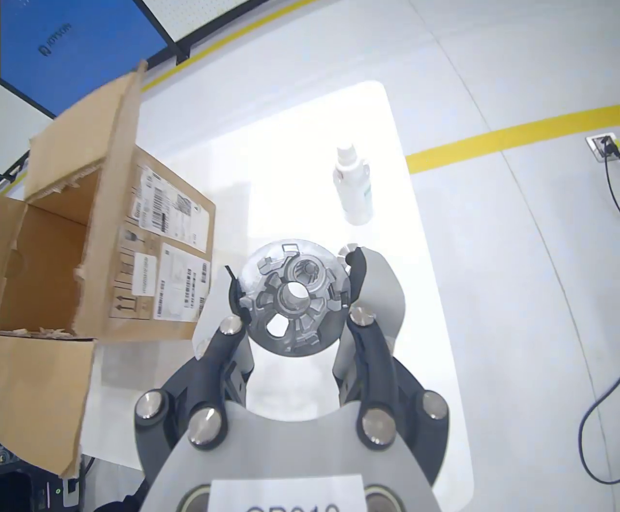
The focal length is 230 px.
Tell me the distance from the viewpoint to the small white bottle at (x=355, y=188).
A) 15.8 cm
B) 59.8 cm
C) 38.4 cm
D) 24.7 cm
D)
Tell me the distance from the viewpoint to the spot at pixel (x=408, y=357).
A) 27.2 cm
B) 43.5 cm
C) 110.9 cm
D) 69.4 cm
A)
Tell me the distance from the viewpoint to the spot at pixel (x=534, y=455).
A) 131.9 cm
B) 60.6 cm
B)
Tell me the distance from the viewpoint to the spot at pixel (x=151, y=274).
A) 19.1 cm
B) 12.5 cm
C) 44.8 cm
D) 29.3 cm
D)
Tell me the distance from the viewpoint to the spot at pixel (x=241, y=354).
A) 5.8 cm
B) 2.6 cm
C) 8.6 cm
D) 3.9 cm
C)
